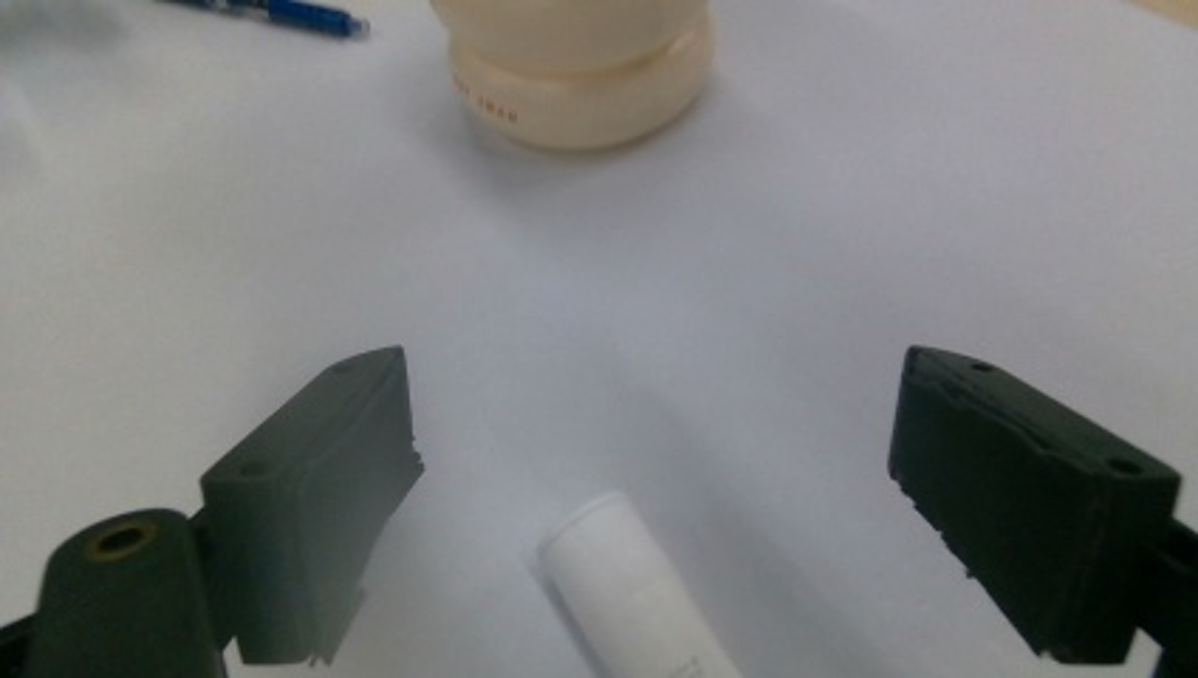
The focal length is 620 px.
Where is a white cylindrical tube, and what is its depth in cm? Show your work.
Location: (637, 594)
Opposite edges: (581, 642), (682, 579)
Span in pixels = sqrt((682 - 581)^2 + (642 - 579)^2) = 119 px
Physical span ≈ 2.8 cm
Depth = focal length * physical span / span in pixels = 620 * 2.8 / 119 = 14.6 cm
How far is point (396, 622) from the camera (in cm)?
14.6
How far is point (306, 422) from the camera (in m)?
0.075
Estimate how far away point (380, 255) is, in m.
0.210
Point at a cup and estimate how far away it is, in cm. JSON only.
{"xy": [577, 77], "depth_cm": 20.2}
